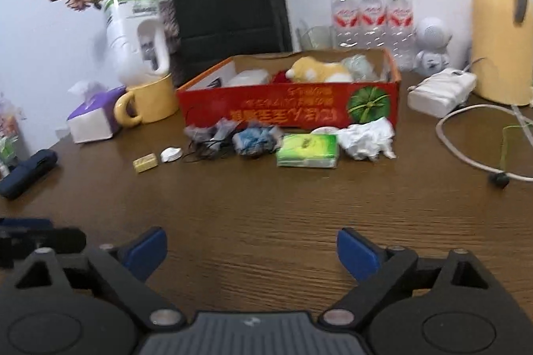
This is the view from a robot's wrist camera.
**Question:** If you measured from the camera, would the plush toy or the black bag be closer?
**Answer:** plush toy

**Question:** If you measured from the camera, would the dark case or the yellow mug be closer?
**Answer:** dark case

**Question:** If you measured from the camera, would the white jug or the green packet be closer?
**Answer:** green packet

**Question:** If you measured from the camera, would the purple tissue box or the white cap be closer?
**Answer:** white cap

**Question:** I'd like the real length of the green packet, please. (Unit: inches) Just the number.
**Answer:** 2.7

